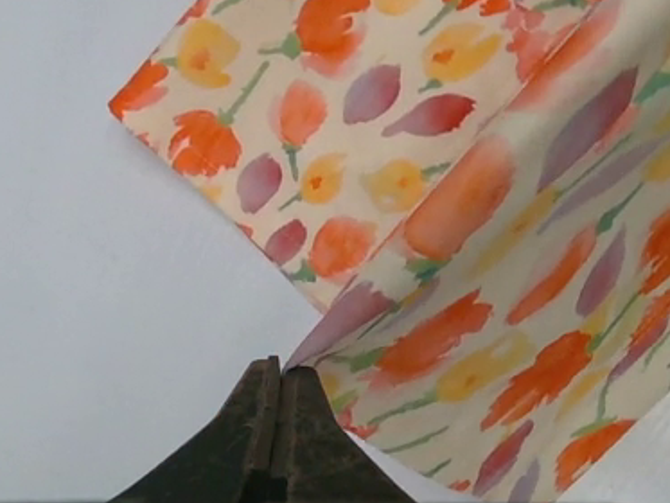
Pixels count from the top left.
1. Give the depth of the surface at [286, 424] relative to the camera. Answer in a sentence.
The camera's distance to the surface at [286, 424] comes out to 0.104 meters.
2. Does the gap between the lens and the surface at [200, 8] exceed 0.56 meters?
no
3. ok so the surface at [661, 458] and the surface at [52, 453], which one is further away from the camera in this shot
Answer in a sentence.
Of the surface at [661, 458] and the surface at [52, 453], the camera is farther from the surface at [52, 453].
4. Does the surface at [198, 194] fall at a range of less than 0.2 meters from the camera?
no
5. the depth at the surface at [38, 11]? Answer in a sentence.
From where the picture was taken, the surface at [38, 11] is about 0.367 meters away.
